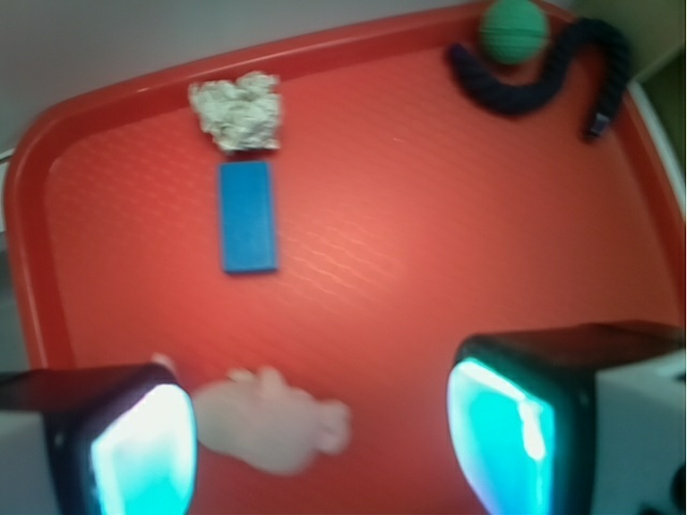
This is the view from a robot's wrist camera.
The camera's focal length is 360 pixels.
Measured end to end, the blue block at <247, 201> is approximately 6.1 centimeters.
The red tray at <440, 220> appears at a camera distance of 21.0 centimeters.
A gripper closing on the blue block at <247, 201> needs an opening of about 2.8 centimeters.
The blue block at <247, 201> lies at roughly 19.3 centimeters from the camera.
